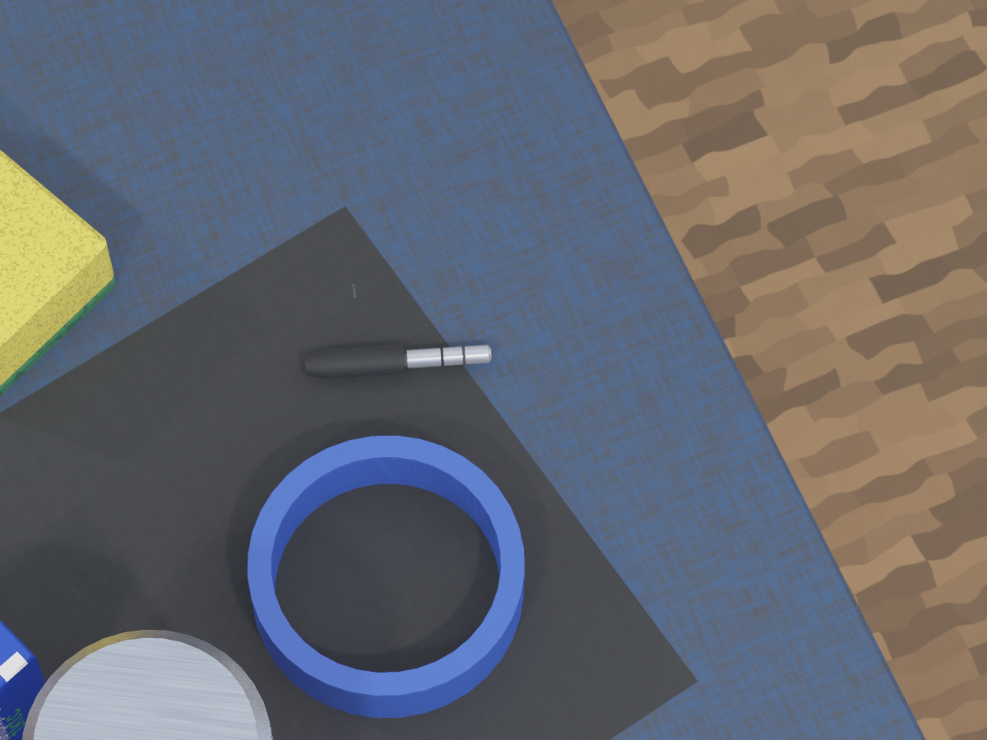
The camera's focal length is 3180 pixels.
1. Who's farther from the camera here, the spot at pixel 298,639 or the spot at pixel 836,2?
the spot at pixel 836,2
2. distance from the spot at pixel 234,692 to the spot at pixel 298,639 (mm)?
roughly 99 millimetres
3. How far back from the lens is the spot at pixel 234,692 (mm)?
roughly 943 millimetres
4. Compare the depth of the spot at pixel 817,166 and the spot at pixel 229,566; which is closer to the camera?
the spot at pixel 229,566
